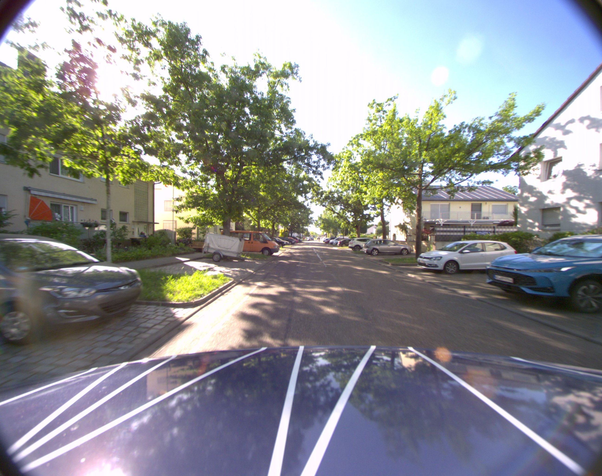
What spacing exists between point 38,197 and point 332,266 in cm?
1600

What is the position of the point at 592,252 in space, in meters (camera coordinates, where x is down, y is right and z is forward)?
(0.28, 6.92, 5.05)

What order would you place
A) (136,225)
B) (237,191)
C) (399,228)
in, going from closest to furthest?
1. (237,191)
2. (136,225)
3. (399,228)

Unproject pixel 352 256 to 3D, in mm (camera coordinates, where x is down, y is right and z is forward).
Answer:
(1533, 4836, 20185)

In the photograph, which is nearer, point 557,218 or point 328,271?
point 328,271

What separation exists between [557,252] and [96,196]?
22.3 metres

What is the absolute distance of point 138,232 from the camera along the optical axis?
17671 millimetres

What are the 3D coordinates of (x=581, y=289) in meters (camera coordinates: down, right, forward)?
(1.03, 5.90, 4.47)

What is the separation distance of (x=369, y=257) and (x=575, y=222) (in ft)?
36.7

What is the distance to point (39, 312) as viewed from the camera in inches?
114

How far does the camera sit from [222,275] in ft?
30.1

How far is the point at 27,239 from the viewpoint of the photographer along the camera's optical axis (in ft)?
28.8

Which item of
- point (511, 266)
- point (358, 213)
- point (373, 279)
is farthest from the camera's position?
point (358, 213)

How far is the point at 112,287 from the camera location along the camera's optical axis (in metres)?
3.75

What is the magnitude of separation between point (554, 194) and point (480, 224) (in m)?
12.2

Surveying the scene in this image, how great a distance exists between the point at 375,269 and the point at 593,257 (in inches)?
288

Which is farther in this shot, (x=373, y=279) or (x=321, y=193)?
(x=321, y=193)

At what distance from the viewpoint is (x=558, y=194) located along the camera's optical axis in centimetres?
1151

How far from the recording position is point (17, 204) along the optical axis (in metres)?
10.2

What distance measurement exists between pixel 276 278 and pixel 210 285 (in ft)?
9.47

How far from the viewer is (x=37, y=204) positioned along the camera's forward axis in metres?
10.5

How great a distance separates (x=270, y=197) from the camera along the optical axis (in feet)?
59.2
